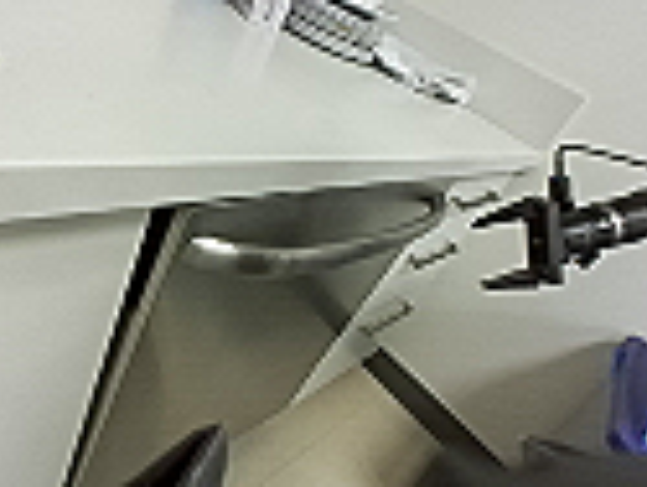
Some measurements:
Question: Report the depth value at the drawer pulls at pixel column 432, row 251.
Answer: 1.15 m.

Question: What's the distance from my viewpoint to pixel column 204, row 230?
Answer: 0.42 m.

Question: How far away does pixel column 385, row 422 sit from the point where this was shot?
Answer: 1.46 m.

